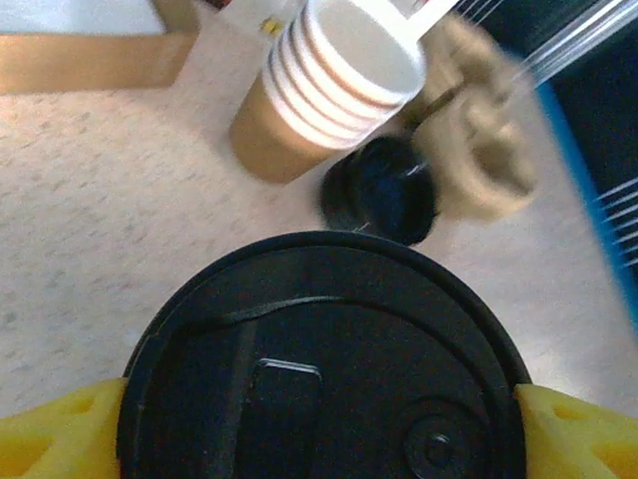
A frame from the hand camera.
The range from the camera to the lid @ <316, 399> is 88 millimetres.
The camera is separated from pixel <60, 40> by 273 millimetres.
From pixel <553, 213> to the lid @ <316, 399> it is 646 millimetres.
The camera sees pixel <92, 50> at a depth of 293 millimetres.
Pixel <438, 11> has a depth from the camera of 404 millimetres.
